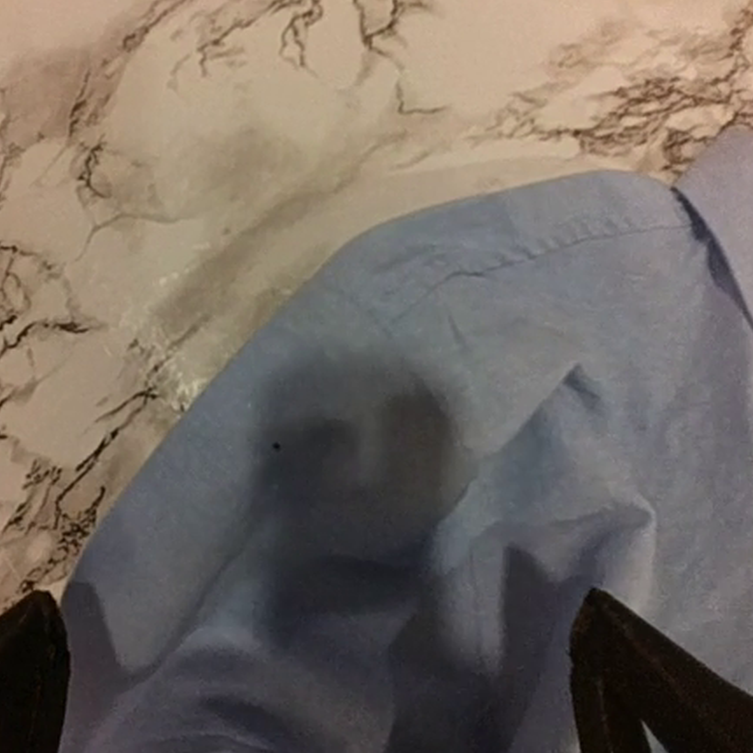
Question: vertical offset, wrist-cam image, gripper line to the cloth at (540, 393)
[inches]
Answer: 0.5 inches up.

Question: Relative to where the hand is now, is the cloth at (540, 393) left or right?
Answer: Right.

Question: In the direction the gripper is pointing, how far off is the cloth at (540, 393) (inches)?
Answer: 2.3 inches.

